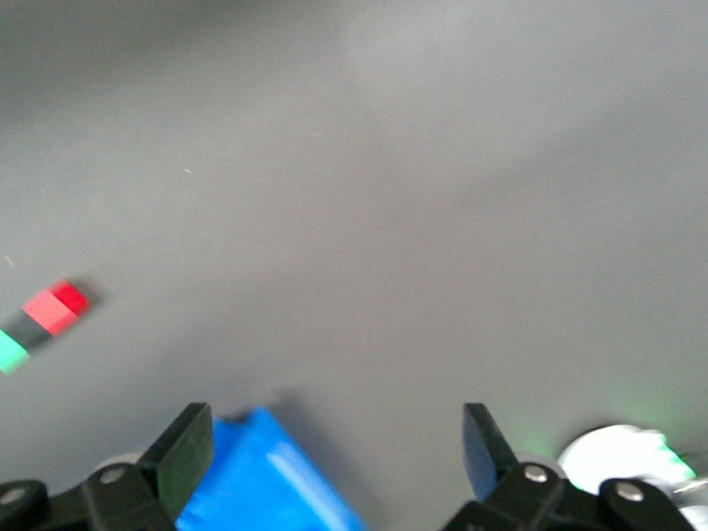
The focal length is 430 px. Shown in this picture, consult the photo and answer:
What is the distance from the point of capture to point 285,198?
0.489m

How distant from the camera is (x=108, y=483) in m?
0.101

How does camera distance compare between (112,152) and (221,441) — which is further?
(221,441)

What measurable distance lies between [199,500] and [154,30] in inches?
18.57

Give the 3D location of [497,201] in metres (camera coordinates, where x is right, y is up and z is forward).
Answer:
(0.176, 0.082, 0.536)

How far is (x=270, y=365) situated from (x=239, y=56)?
1.185ft

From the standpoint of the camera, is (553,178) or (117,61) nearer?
(117,61)

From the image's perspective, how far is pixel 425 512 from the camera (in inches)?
26.58

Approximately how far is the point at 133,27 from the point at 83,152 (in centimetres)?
13.5

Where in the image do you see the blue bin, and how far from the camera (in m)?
(270, 482), 0.539 m

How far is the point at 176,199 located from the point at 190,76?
0.422ft

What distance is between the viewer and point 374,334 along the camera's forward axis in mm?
563

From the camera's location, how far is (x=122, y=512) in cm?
8.7

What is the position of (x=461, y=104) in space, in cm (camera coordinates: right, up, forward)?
(12.1, 18.7, 49.0)

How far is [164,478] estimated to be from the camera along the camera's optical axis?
0.116 metres

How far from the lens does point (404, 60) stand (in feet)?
1.525

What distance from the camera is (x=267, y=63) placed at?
44.3 cm
